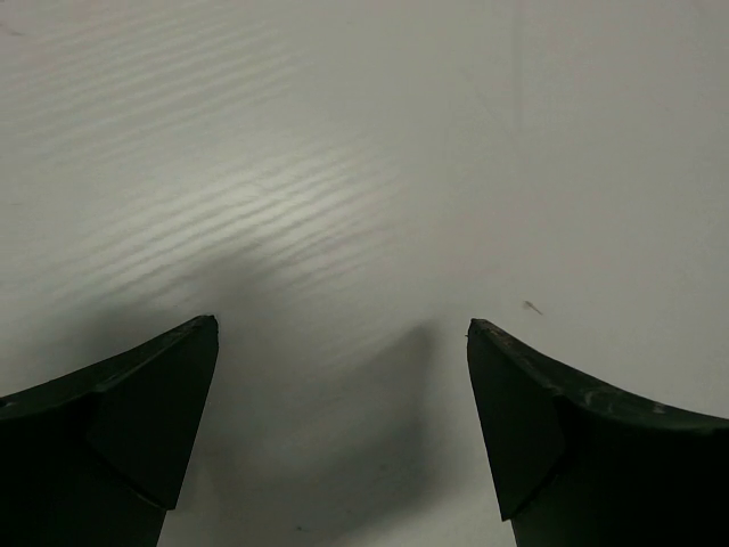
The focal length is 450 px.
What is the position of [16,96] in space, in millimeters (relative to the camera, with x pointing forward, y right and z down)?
(136, -105, -56)

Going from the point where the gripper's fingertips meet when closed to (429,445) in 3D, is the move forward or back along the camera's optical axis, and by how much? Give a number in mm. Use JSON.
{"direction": "forward", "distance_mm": 24}

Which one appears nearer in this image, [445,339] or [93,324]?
[93,324]

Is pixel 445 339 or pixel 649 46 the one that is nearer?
pixel 445 339

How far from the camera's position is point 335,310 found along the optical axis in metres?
0.163

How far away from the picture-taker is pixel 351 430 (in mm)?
165

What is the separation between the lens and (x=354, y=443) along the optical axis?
16.5cm

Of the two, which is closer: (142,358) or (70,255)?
(142,358)

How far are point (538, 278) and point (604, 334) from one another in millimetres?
42

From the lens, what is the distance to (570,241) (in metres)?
0.190

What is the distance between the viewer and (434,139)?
17.3 cm

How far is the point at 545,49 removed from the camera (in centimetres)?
18.6

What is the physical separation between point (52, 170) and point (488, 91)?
159mm

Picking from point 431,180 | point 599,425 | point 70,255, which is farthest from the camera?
point 431,180

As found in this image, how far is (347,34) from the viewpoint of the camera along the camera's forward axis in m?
0.164

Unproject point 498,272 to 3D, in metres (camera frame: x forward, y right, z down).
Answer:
(0.181, 0.058, -0.002)

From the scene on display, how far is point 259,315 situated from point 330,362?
0.102 feet

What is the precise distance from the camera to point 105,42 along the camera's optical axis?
0.143 m

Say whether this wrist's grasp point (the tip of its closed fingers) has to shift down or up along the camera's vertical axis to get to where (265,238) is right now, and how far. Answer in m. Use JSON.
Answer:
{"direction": "up", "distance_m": 0.030}

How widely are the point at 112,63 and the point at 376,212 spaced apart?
100 millimetres

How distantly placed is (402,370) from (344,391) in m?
0.024

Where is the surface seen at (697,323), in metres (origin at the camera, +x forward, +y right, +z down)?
(0.209, 0.161, 0.021)

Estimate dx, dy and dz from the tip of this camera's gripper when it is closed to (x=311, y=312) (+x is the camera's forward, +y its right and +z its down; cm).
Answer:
(1.1, -1.1, -0.4)

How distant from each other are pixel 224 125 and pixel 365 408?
0.112 metres

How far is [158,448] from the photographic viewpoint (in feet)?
0.353

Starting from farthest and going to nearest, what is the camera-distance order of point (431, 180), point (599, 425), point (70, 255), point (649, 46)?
point (649, 46) > point (431, 180) > point (70, 255) > point (599, 425)

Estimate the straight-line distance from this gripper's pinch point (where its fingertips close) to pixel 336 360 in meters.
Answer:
0.019
